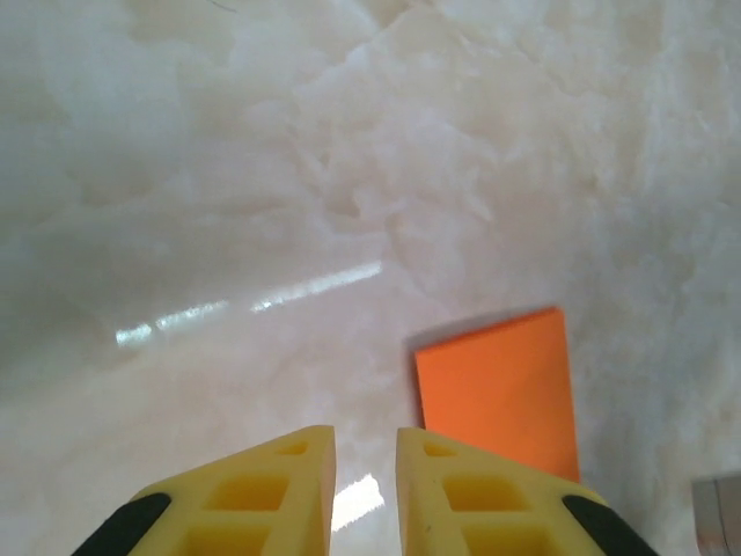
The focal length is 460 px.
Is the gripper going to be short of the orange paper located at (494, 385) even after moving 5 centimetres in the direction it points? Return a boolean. True
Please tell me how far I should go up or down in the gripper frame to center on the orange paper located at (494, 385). Down: 5.7 centimetres
